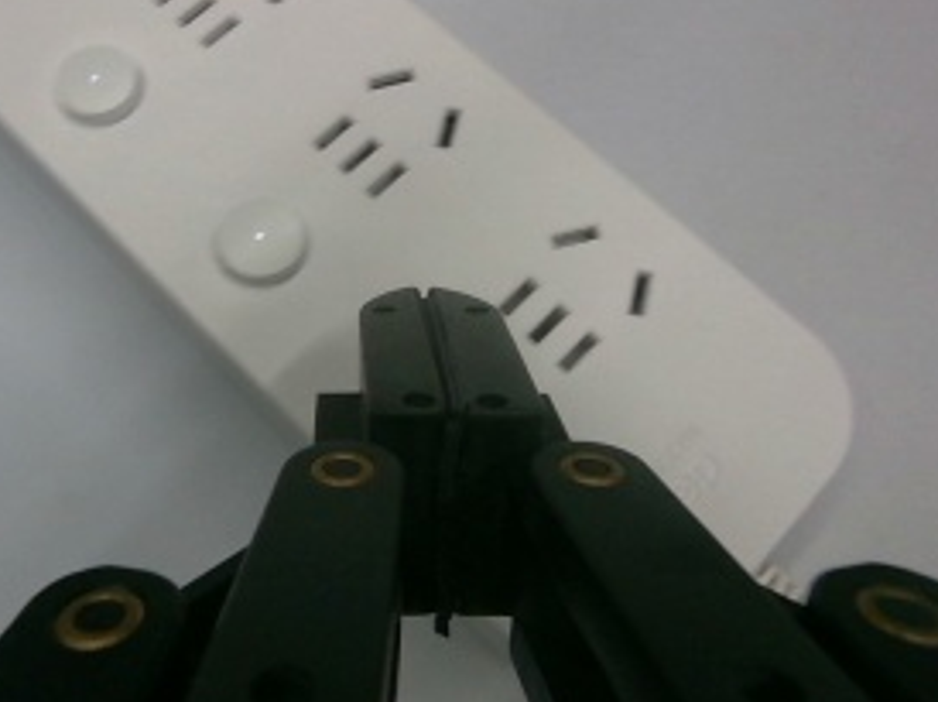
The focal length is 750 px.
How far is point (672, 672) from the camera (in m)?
0.05
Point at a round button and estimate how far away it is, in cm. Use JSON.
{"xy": [258, 241], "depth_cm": 11.9}
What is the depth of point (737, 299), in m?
0.12
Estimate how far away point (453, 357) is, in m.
0.09
